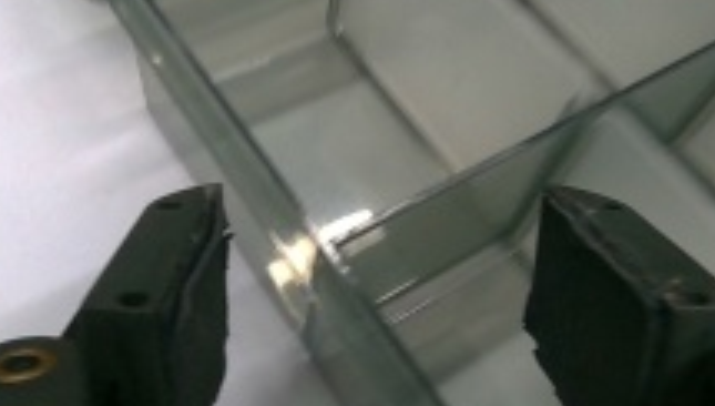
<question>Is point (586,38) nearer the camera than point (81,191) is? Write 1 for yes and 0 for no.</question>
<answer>0</answer>
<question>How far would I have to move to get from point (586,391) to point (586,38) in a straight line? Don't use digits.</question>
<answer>eleven centimetres</answer>
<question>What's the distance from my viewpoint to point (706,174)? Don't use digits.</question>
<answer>sixteen centimetres</answer>
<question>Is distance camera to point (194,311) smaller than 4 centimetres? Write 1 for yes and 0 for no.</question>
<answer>0</answer>
